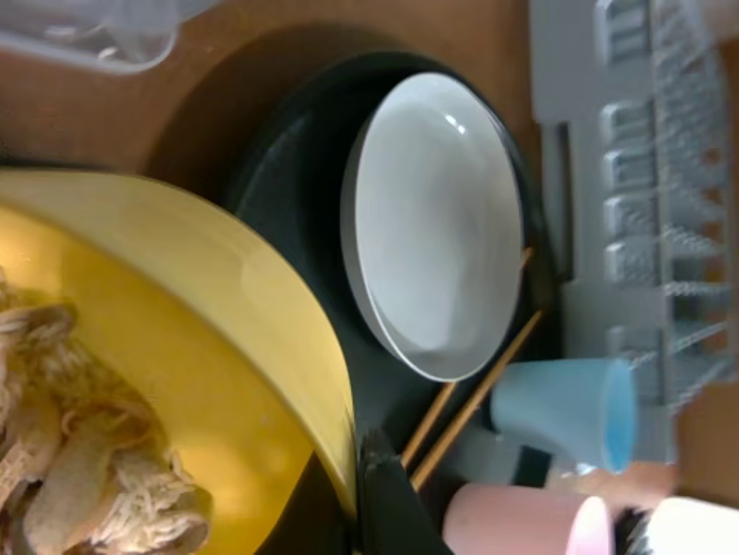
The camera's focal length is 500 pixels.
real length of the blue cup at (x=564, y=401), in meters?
0.104 meters

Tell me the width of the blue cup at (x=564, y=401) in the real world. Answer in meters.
0.067 meters

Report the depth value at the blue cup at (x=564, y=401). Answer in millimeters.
336 millimeters

